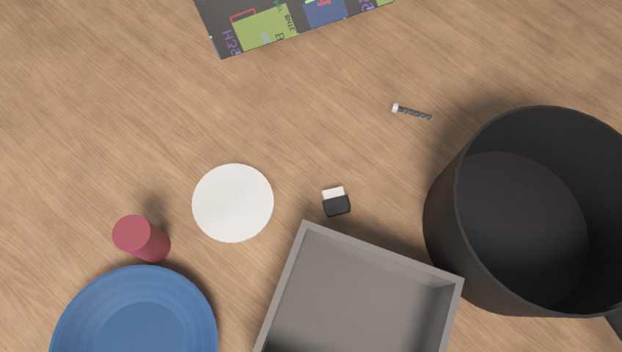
Need to know if the cylinder at pixel (141, 238) is further from the camera than pixel (240, 67). Answer yes or no.
=> No.
Let me know the depth of the pot at pixel (533, 216). Report lengths in cm.
=> Around 52.6 centimetres.
Distance of the bolt at pixel (411, 111) from the lens? Report lengths in cm.
=> Around 55.5 centimetres.
From the viewpoint of this shot, is the coaster at pixel (232, 203) under 70 centimetres away? Answer yes or no.
=> Yes.
How far into the scene is pixel (432, 301), counting from the camera? Report lengths in cm.
=> Around 49.1 centimetres.
Are the camera and pixel (616, 324) separated by more than 90 centimetres? Answer yes or no.
=> No.
